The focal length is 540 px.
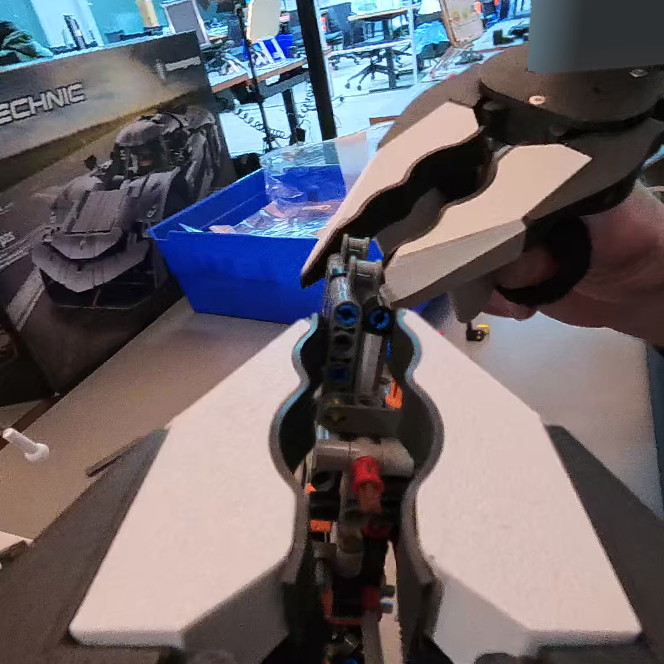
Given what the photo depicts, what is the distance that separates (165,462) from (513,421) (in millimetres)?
59

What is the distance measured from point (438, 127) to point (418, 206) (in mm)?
31

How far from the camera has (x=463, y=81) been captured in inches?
9.32

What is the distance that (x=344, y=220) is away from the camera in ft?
0.631

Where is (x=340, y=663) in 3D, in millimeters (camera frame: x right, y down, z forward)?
(3, 95, 147)

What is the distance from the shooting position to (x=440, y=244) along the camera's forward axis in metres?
0.178

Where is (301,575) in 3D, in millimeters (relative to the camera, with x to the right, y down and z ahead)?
(-4, 33, 71)

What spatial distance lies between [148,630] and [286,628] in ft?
0.063

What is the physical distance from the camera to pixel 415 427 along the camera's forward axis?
100 mm

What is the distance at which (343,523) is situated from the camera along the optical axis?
5.45 inches

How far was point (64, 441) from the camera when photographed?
0.464 meters

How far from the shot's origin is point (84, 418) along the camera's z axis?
0.488m

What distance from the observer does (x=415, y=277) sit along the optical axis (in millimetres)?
178

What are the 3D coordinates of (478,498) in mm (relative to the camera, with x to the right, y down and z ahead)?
(22, 25, 77)

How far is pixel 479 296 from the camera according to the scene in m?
0.217
